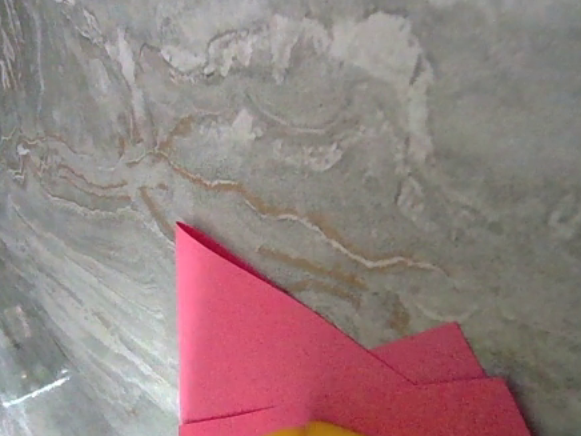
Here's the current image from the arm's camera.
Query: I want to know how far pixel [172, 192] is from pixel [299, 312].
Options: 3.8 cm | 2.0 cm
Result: 3.8 cm
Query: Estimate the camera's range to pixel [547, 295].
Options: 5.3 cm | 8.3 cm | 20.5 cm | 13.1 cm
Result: 5.3 cm
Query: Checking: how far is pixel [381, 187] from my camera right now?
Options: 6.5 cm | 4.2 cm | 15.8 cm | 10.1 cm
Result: 6.5 cm
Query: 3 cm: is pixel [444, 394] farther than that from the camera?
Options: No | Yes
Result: Yes
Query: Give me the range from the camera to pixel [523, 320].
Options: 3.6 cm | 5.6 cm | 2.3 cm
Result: 5.6 cm
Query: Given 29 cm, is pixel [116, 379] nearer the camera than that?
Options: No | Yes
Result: Yes
